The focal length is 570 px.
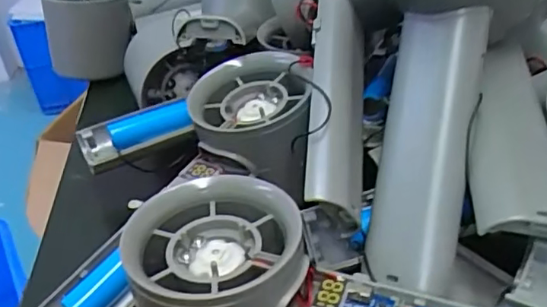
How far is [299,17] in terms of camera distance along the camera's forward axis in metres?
0.259

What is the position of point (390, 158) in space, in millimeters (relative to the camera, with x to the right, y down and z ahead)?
(45, 2, 220)

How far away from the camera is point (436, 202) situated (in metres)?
0.205

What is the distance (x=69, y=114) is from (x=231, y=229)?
0.811 meters

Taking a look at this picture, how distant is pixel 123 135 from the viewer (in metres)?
0.280

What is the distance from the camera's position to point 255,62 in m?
0.269

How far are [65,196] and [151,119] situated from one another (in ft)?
0.235

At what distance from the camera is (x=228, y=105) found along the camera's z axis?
0.852ft

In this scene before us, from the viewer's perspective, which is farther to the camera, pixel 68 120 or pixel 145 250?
pixel 68 120

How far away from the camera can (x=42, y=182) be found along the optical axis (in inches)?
40.12

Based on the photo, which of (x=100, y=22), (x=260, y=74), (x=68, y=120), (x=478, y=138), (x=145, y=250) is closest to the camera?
(x=145, y=250)

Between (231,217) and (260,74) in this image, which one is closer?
(231,217)

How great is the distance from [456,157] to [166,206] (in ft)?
0.344

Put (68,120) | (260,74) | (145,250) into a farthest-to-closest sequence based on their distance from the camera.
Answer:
(68,120)
(260,74)
(145,250)

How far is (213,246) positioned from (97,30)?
0.263 metres

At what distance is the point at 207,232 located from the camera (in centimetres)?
19.5

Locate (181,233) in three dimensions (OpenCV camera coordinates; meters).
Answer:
(-0.031, 0.027, 0.191)

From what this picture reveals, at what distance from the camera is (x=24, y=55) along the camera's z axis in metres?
1.783

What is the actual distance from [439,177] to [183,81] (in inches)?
6.58

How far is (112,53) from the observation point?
42.9cm

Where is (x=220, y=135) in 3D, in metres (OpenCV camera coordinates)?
(-0.022, -0.007, 0.236)

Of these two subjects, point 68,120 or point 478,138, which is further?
point 68,120

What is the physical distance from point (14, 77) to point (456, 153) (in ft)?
6.369
